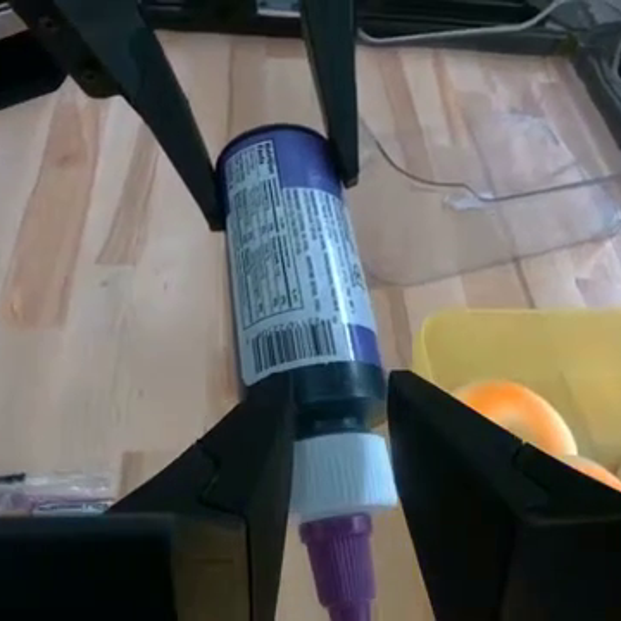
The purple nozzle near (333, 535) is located 2.5cm from the end effector's fingertips.
